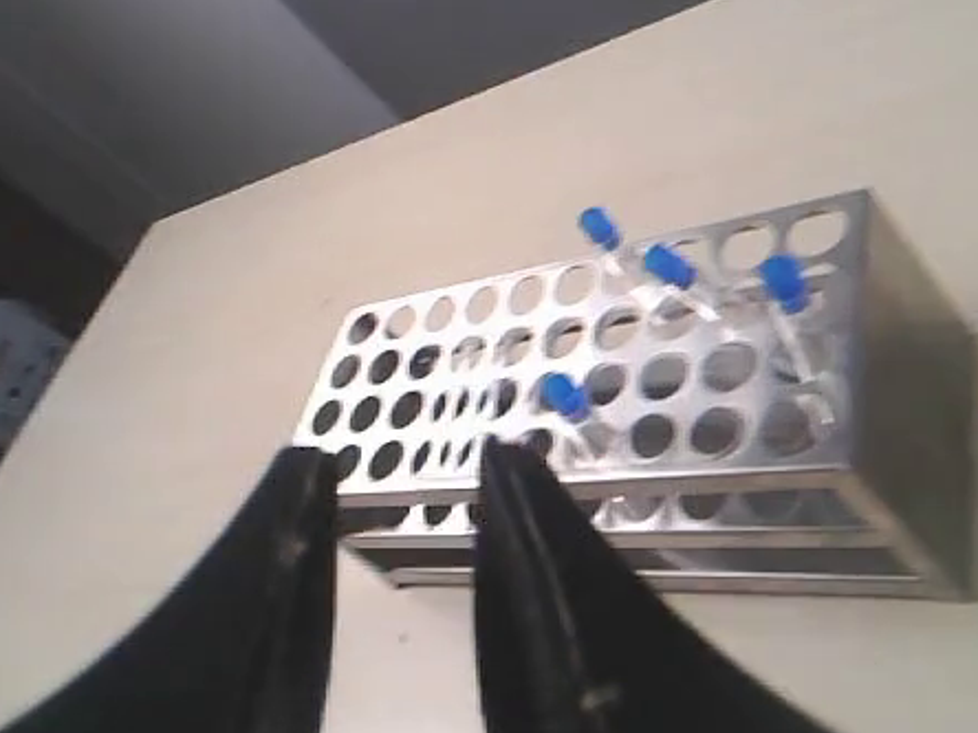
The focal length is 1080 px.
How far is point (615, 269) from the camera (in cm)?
41.5
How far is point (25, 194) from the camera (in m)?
2.019
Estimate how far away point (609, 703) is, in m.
0.070
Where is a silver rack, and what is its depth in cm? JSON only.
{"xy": [752, 476], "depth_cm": 33.5}
